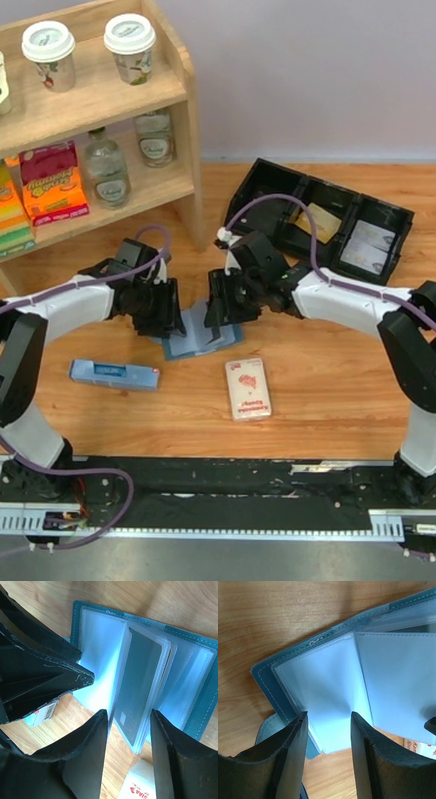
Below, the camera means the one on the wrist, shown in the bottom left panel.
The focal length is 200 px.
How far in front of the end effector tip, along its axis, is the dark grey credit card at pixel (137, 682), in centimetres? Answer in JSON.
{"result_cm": 1.6}
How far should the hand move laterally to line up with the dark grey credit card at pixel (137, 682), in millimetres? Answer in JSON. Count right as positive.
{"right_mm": 13}
